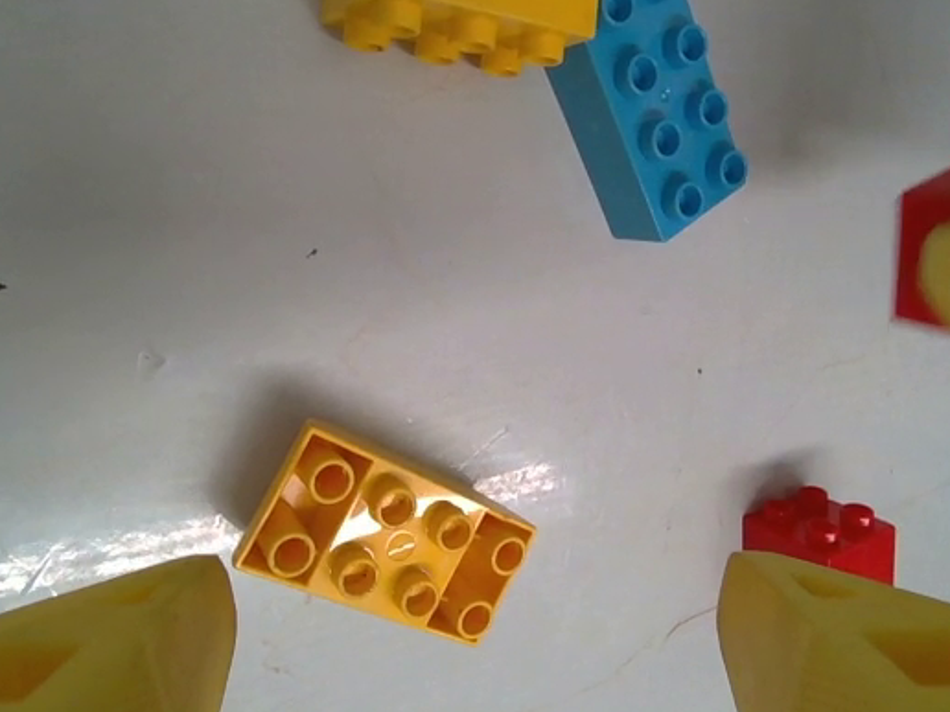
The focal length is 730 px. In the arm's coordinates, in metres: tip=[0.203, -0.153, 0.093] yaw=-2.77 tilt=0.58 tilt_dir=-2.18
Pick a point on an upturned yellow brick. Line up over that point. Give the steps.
Upturned yellow brick: at (385, 530)
Spot straight below the gripper: (332, 462)
Error right in the image ≈ 0.011 m
Error up in the image ≈ -0.017 m
Image right, in the arm's axes = (cos(yaw), sin(yaw)) = (cos(-2.77), sin(-2.77)) = (-0.932, -0.363)
Image up, in the arm's axes = (-sin(yaw), cos(yaw)) = (0.363, -0.932)
Move = error right * image right + error up * image up = 0.011 * (-0.932, -0.363) + (-0.017) * (0.363, -0.932) = (-0.016, 0.012) m
Goal = tip + move = (0.203, -0.153) + (-0.016, 0.012) = (0.187, -0.141) m
Distance to move = sqrt((-0.016)^2 + 0.012^2) = 0.02000 m
Lined up before the move (within 0.02 m)? 0.02000 >= 0.02, so no
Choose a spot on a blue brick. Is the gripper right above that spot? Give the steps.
Blue brick: at (665, 94)
Spot straight below the gripper: (332, 462)
Error right in the image ≈ 0.082 m
Error up in the image ≈ 0.076 m
Image right, in the arm's axes = (cos(yaw), sin(yaw)) = (cos(-2.77), sin(-2.77)) = (-0.932, -0.363)
Image up, in the arm's axes = (-sin(yaw), cos(yaw)) = (0.363, -0.932)
Move = error right * image right + error up * image up = 0.082 * (-0.932, -0.363) + 0.076 * (0.363, -0.932) = (-0.049, -0.101) m
Goal = tip + move = (0.203, -0.153) + (-0.049, -0.101) = (0.154, -0.254) m
Distance to move = sqrt((-0.049)^2 + (-0.101)^2) = 0.112 m
Lined up (within 0.02 m)? 0.112 >= 0.02, so no
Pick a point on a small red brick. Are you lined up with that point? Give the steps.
Small red brick: at (818, 536)
Spot straight below the gripper: (332, 462)
Error right in the image ≈ 0.145 m
Error up in the image ≈ -0.046 m
Image right, in the arm's axes = (cos(yaw), sin(yaw)) = (cos(-2.77), sin(-2.77)) = (-0.932, -0.363)
Image up, in the arm's axes = (-sin(yaw), cos(yaw)) = (0.363, -0.932)
Move = error right * image right + error up * image up = 0.145 * (-0.932, -0.363) + (-0.046) * (0.363, -0.932) = (-0.152, -0.010) m
Goal = tip + move = (0.203, -0.153) + (-0.152, -0.010) = (0.051, -0.163) m
Distance to move = sqrt((-0.152)^2 + (-0.010)^2) = 0.152 m
Lined up (within 0.02 m)? 0.152 >= 0.02, so no
